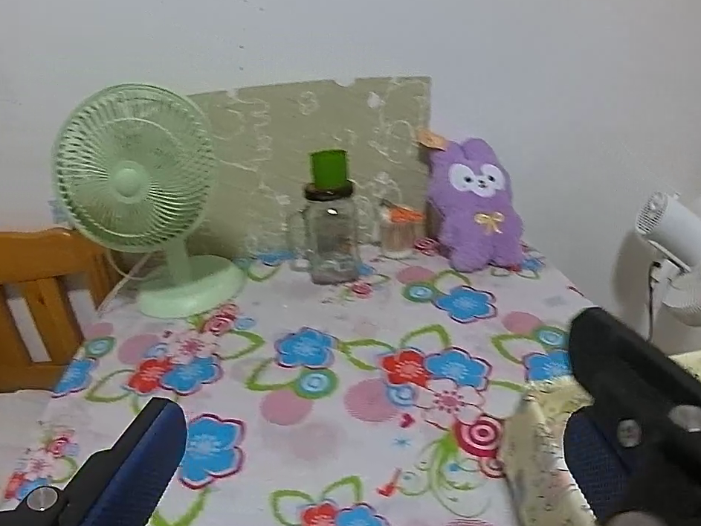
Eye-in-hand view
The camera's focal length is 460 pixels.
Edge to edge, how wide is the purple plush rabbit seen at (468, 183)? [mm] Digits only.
119
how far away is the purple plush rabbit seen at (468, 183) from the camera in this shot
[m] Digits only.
0.70
